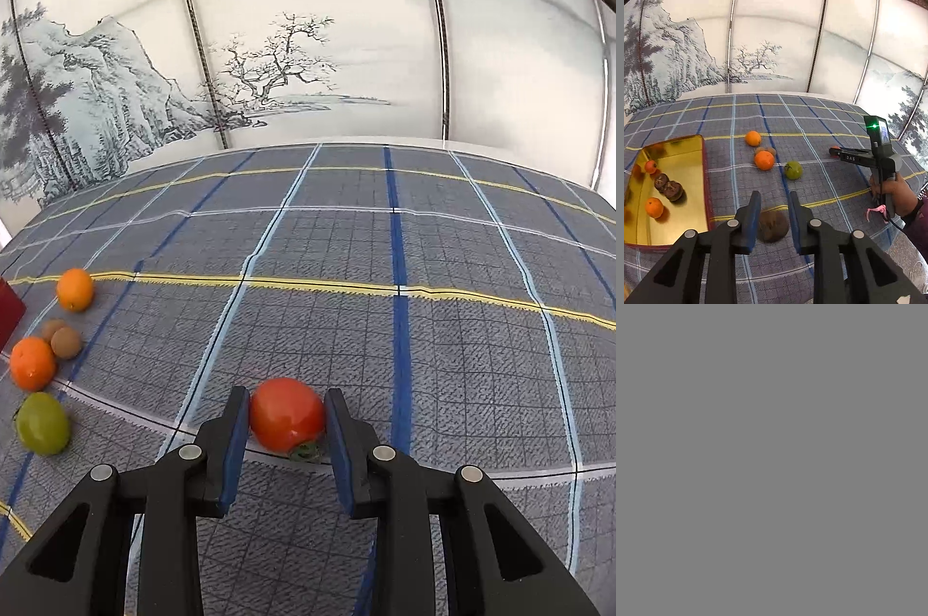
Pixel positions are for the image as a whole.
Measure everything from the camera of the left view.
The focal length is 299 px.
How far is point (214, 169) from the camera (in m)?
0.402
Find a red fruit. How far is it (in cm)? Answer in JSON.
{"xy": [287, 414], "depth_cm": 10.7}
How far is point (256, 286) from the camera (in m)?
0.201
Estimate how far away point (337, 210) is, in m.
0.255
